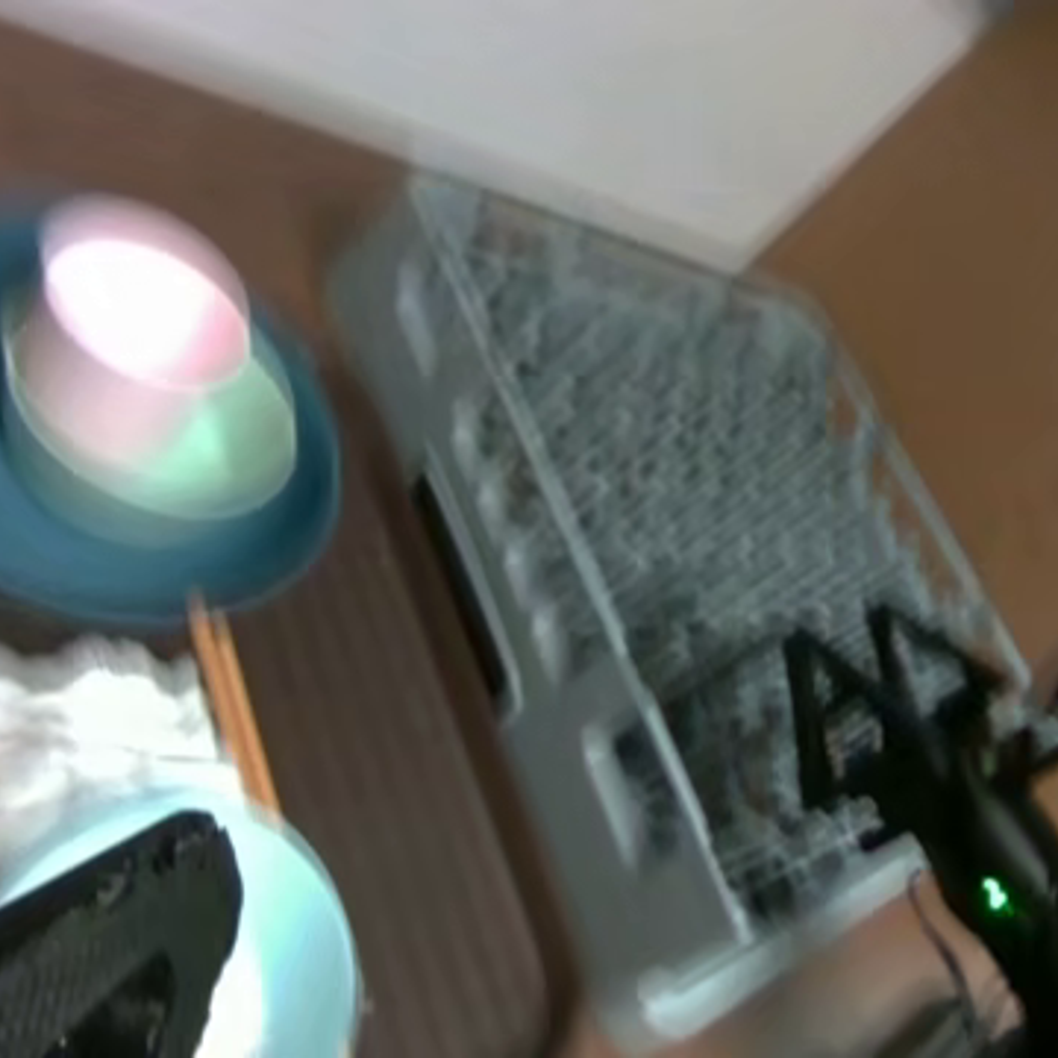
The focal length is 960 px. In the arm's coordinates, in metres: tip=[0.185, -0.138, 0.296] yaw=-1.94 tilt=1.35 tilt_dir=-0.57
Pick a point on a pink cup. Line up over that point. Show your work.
Pink cup: pixel (139, 327)
Going straight down, the gripper lands: left of the image
Gap right in the image ≈ -0.078 m (measured in the arm's xy plane; from this camera angle, the point appears right of the landing spot)
Gap up in the image ≈ 0.290 m
Image right, in the arm's axes = (cos(yaw), sin(yaw)) = (cos(-1.94), sin(-1.94)) = (-0.361, -0.933)
Image up, in the arm's axes = (-sin(yaw), cos(yaw)) = (0.933, -0.361)
Move = gap right × image right + gap up × image up = -0.078 × (-0.361, -0.933) + 0.290 × (0.933, -0.361) = (0.299, -0.032) m
Goal = tip + move = (0.185, -0.138) + (0.299, -0.032) = (0.484, -0.170) m
Distance to move = √(0.299² + (-0.032)²) = 0.301 m
Lined up before moving (within 0.02 m)? 0.301 ≥ 0.02, so no
